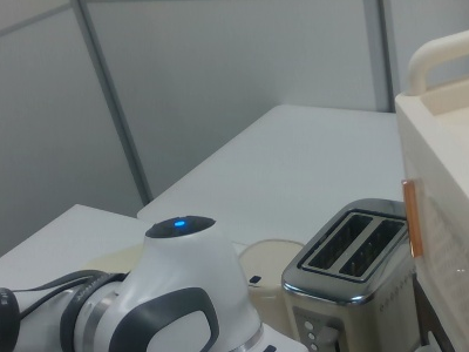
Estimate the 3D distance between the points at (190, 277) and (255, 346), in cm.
10.9
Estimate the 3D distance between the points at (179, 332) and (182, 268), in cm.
6.0
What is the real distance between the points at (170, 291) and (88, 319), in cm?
8.0
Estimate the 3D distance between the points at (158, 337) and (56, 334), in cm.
12.5
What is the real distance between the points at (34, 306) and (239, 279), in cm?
19.8
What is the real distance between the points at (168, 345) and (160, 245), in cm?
9.3
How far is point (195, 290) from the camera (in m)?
0.660
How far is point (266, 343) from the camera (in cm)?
71.9
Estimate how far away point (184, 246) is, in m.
0.656
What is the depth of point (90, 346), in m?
0.640
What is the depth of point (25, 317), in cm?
67.1
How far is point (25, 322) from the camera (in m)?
0.672
